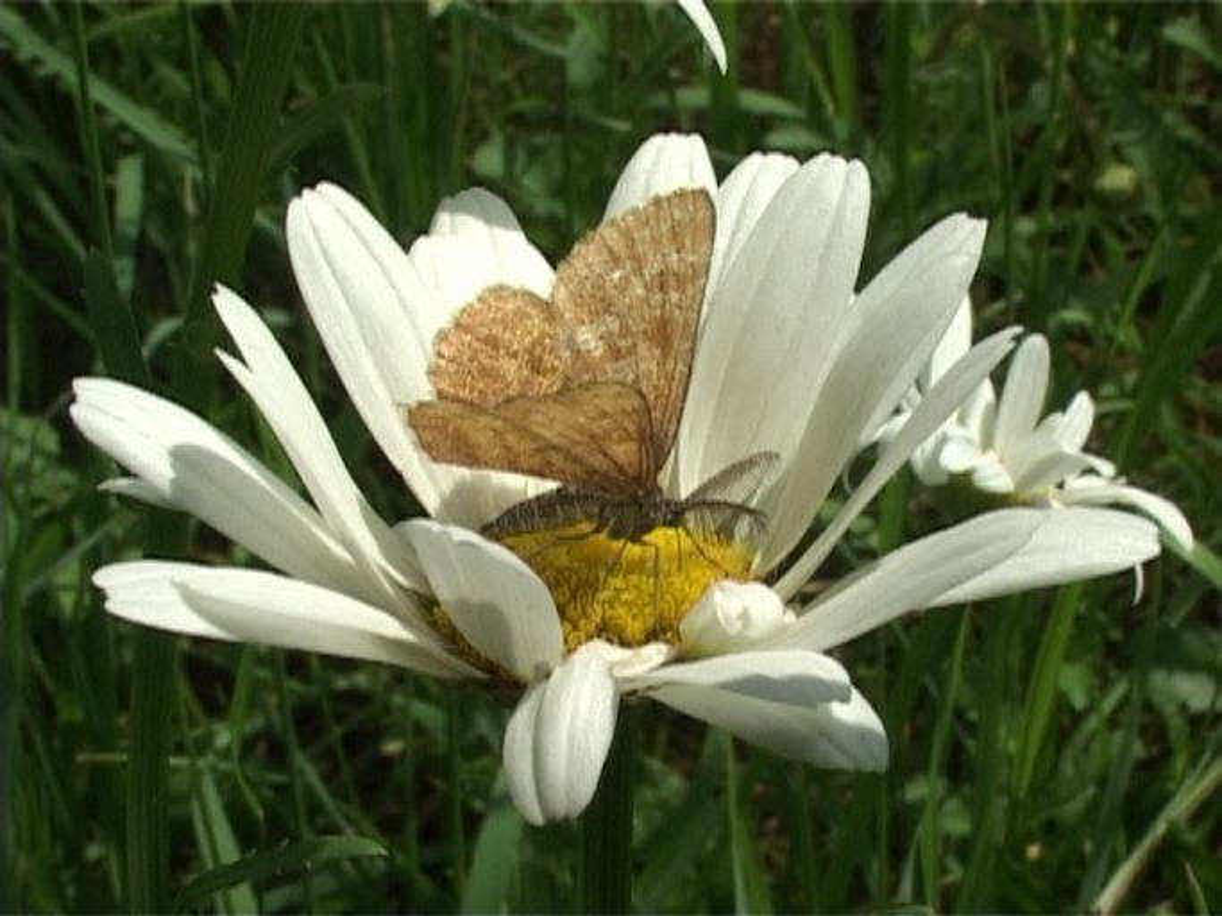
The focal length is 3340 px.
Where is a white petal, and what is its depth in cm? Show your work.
Location: (269, 614)
Opposite edges: (93, 578), (480, 675)
Size in the image = sqrt((480 - 93)^2 + (675 - 578)^2) = 399 px
True size ≈ 1.6 cm
Depth = focal length * true size / size in the image = 3340 * 1.6 / 399 = 13.4 cm
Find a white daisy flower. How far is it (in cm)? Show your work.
Location: (564, 593)
Opposite edges: (108, 485), (1154, 530)
Size in the image = sqrt((1154 - 108)^2 + (530 - 485)^2) = 1047 px
True size ≈ 4.8 cm
Depth = focal length * true size / size in the image = 3340 * 4.8 / 1047 = 15.3 cm
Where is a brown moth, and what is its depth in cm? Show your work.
Location: (591, 380)
Opposite edges: (523, 530), (673, 194)
Size in the image = sqrt((673 - 523)^2 + (530 - 194)^2) = 368 px
True size ≈ 1.7 cm
Depth = focal length * true size / size in the image = 3340 * 1.7 / 368 = 15.4 cm
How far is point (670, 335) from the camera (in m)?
0.157
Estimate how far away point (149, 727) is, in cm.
15.4
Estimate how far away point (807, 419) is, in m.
0.164
